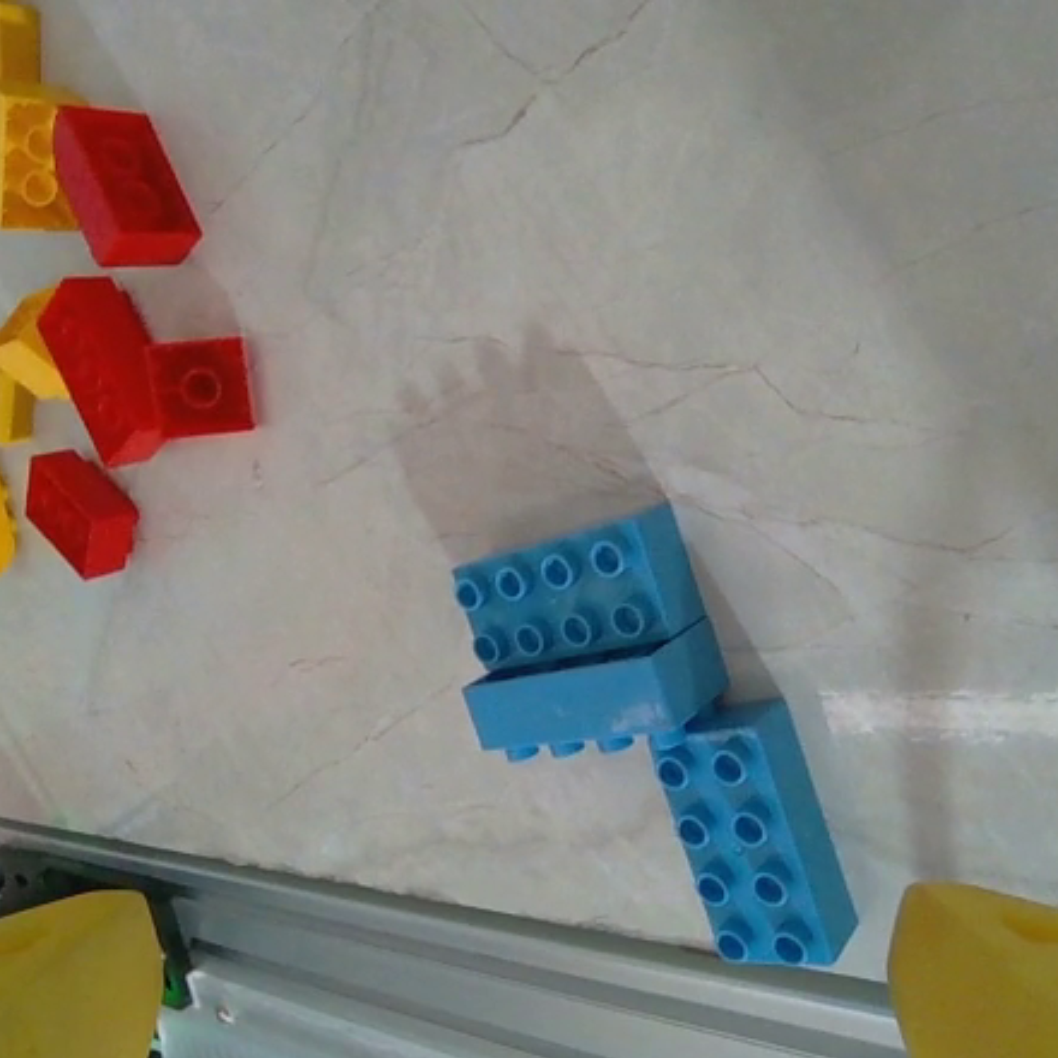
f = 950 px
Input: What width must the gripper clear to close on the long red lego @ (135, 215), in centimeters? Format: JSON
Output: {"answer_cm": 3.6}
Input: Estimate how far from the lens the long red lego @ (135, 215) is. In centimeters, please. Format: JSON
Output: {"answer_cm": 30.6}
